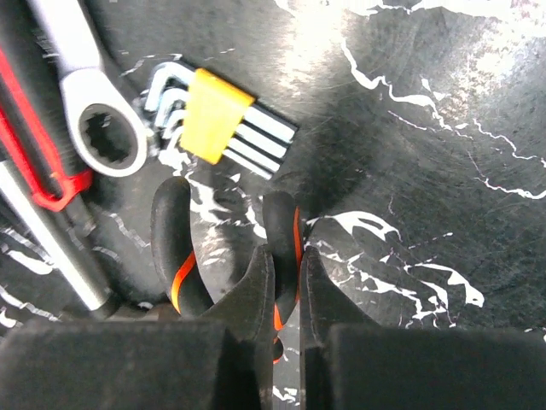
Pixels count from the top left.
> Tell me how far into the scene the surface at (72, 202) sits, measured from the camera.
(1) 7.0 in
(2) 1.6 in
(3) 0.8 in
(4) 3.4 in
(1) 7.0 in
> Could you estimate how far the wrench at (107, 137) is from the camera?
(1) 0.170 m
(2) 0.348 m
(1) 0.170 m
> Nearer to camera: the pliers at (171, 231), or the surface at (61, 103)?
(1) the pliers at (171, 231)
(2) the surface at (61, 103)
(1) the pliers at (171, 231)
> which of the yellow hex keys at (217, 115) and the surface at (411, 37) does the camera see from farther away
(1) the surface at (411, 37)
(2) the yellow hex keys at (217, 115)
(2) the yellow hex keys at (217, 115)
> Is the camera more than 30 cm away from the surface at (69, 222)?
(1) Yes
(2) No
(2) No
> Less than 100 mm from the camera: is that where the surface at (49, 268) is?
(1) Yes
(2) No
(2) No
